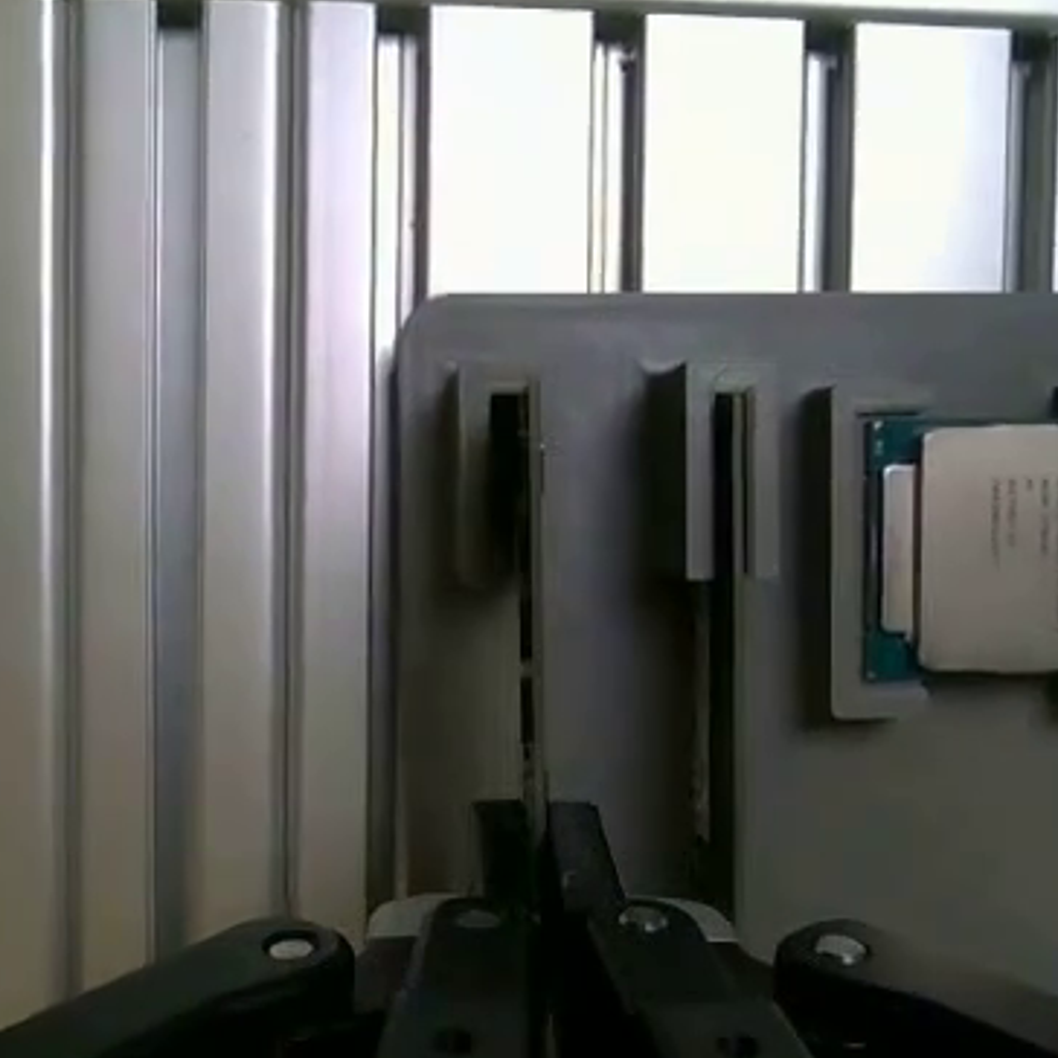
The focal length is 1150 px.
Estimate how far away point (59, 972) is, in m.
0.207
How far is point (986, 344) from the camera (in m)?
0.206
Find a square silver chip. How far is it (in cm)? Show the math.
Location: (1024, 504)
Endpoints: (1023, 425), (1023, 672)
Apparent span = 672 - 425 = 247 px
Real span ~ 4.2 cm
Distance from the camera = focal length * real span / apparent span = 1150 * 4.2 / 247 = 19.6 cm
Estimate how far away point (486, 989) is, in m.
0.099
